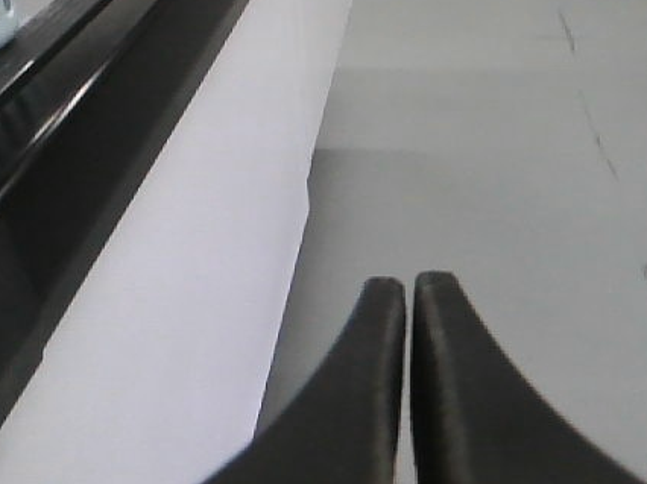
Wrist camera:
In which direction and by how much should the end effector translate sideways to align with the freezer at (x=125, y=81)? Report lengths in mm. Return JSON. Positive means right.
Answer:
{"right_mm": -149}
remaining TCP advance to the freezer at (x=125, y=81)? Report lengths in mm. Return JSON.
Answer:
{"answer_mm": 293}
